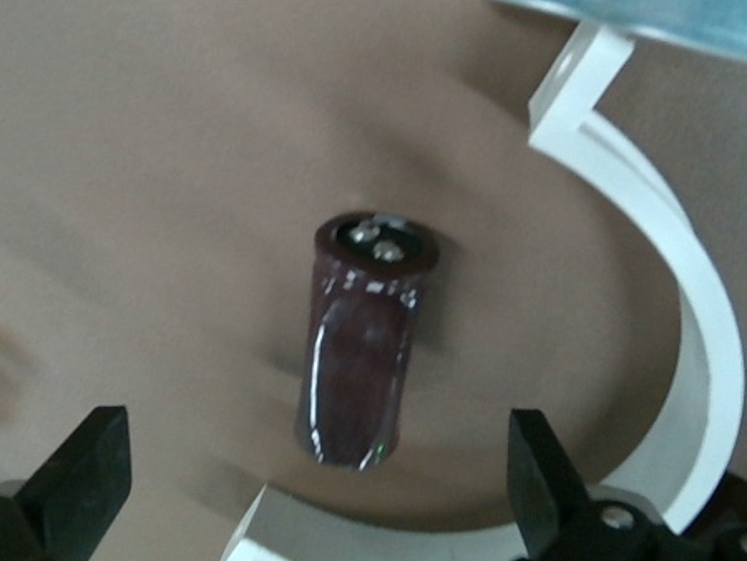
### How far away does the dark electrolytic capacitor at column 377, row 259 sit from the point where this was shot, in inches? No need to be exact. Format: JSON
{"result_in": 6}

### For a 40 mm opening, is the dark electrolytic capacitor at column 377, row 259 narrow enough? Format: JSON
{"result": true}

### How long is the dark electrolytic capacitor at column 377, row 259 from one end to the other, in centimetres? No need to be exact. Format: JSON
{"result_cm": 7}

